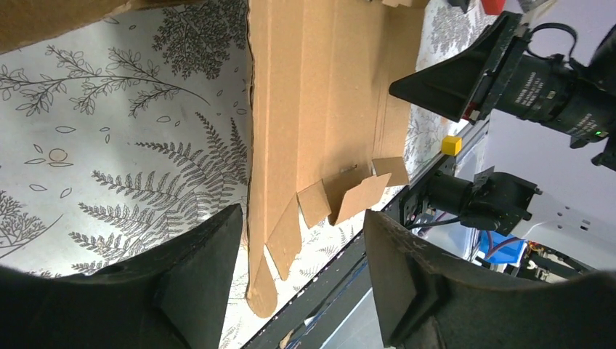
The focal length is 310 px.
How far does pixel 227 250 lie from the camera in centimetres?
11.7

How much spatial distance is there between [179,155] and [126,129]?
0.037 meters

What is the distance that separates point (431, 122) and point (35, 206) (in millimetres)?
489

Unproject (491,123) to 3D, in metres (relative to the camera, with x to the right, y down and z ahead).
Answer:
(0.433, -0.130, 0.737)

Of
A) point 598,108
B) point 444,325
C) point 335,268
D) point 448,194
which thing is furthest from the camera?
point 448,194

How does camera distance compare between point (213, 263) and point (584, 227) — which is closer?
point (213, 263)

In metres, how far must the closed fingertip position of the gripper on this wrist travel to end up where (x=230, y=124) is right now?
0.118

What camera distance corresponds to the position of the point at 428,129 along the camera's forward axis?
1.628 ft

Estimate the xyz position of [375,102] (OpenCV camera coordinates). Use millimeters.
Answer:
(75, -87, 358)

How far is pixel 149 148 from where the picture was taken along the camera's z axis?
196 mm

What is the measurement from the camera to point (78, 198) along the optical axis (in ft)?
0.575

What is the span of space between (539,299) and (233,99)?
0.723ft

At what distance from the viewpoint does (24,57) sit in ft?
0.475

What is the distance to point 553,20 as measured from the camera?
563mm

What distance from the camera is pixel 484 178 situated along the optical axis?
1.592 feet

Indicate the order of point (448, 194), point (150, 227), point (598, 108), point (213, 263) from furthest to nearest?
1. point (448, 194)
2. point (598, 108)
3. point (150, 227)
4. point (213, 263)

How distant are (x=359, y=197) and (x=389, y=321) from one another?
0.816 ft

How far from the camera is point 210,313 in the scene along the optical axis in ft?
0.324

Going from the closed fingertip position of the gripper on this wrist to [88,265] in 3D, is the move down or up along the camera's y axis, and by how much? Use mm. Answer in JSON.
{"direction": "down", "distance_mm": 35}

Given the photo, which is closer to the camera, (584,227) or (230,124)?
(230,124)

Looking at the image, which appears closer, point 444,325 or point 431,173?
point 444,325

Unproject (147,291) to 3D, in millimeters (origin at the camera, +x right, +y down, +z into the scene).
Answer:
(-32, 22, 61)

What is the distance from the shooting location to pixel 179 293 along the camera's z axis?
0.249ft

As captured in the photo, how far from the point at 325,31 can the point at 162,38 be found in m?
0.140

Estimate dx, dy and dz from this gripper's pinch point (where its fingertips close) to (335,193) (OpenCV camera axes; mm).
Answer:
(30, -1, 193)

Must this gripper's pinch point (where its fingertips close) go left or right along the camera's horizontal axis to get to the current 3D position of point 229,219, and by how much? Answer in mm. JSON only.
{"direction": "left", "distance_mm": 29}

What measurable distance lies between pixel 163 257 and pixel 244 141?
17.0 centimetres
